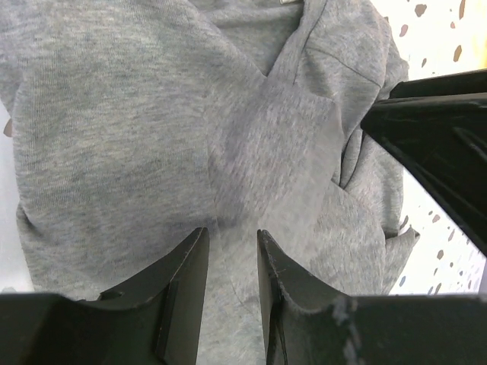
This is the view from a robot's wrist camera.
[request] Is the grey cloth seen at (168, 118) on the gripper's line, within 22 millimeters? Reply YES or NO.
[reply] NO.
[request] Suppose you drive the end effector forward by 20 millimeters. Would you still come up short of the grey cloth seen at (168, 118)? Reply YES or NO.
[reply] YES.
